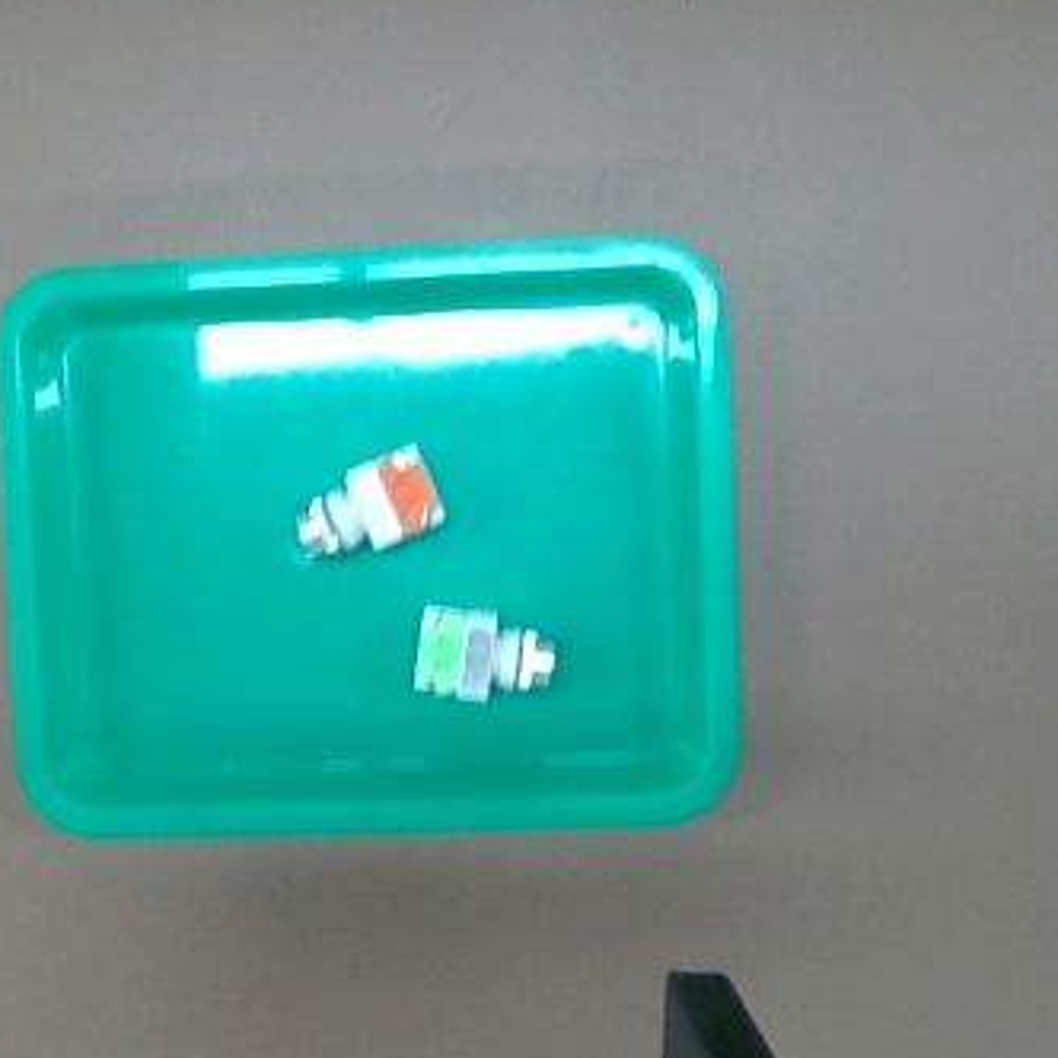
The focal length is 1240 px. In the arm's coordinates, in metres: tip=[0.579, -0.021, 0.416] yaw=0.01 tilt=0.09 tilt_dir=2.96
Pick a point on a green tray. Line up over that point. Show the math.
Green tray: pixel (215, 680)
Where the gripper would land: (438, 599)
Gap right in the image ≈ -0.108 m
Gap up in the image ≈ -0.038 m
Image right, in the arm's axes = (cos(yaw), sin(yaw)) = (cos(0.01), sin(0.01)) = (1.000, 0.010)
Image up, in the arm's axes = (-sin(yaw), cos(yaw)) = (-0.010, 1.000)
Move = gap right · image right + gap up · image up = -0.108 · (1.000, 0.010) + (-0.038) · (-0.010, 1.000) = (-0.108, -0.039) m
Goal = tip + move = (0.579, -0.021) + (-0.108, -0.039) = (0.471, -0.060) m
Length of the move = √((-0.108)² + (-0.039)²) = 0.115 m
Lined up already (within 0.02 m)? 0.115 ≥ 0.02, so no
